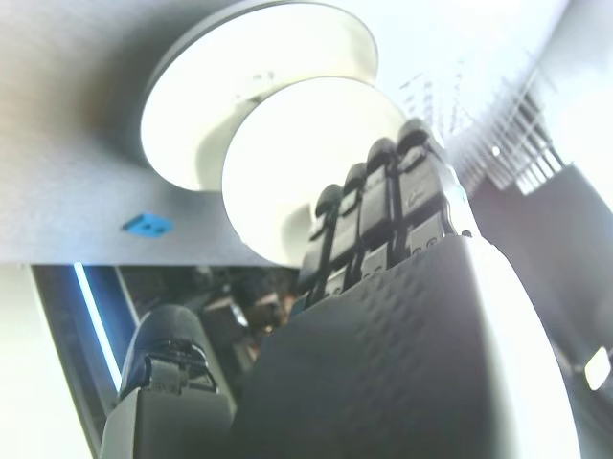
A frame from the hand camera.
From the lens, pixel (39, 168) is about 21.1 centimeters away.
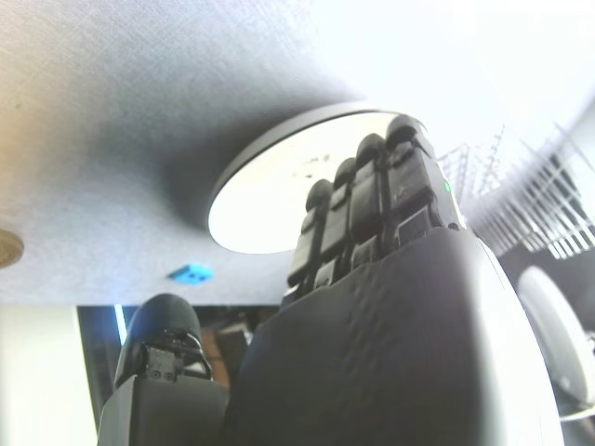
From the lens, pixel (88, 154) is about 16.2 centimeters away.
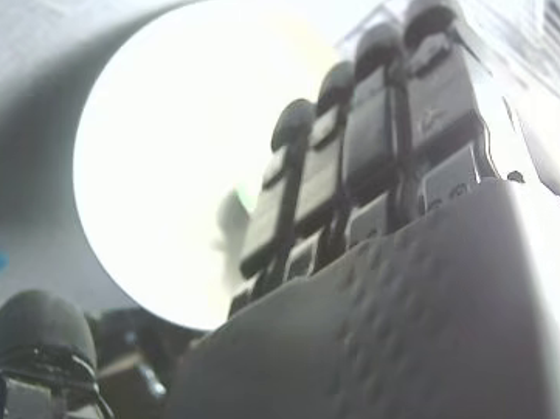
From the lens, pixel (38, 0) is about 21.6 centimeters away.
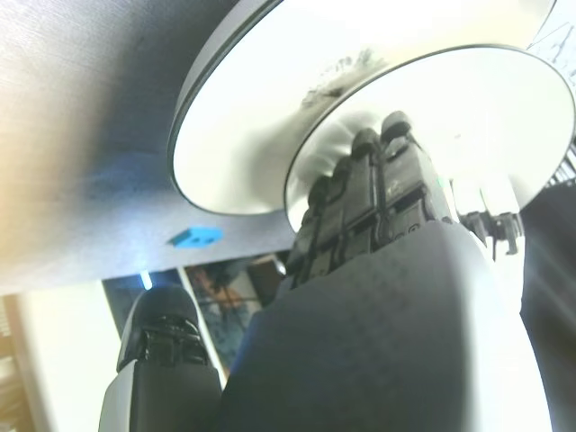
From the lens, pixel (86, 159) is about 13.0 centimeters away.
